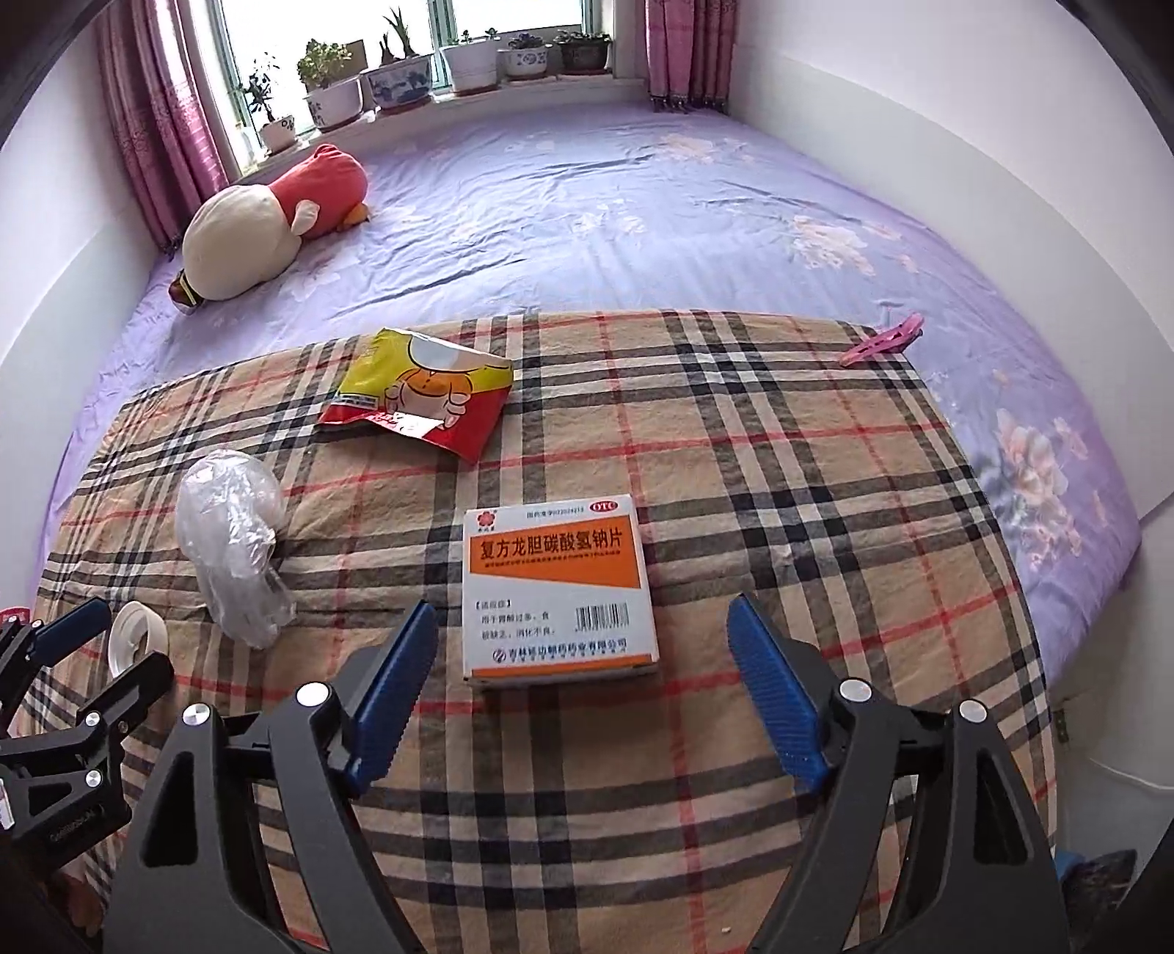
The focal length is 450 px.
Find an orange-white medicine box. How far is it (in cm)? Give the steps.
Pixel: (556, 604)
Edge pixels: (462, 600), (647, 582)
Apparent size = √((647 - 462)² + (600 - 582)²) = 186 px
Actual size ≈ 4.9 cm
Distance from the camera = focal length · actual size / apparent size = 450 · 4.9 / 186 = 11.9 cm
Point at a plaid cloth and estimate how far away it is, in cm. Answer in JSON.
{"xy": [633, 816], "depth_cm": 9.3}
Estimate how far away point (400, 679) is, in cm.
8.5
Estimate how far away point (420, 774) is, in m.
0.100
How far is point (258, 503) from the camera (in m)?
0.116
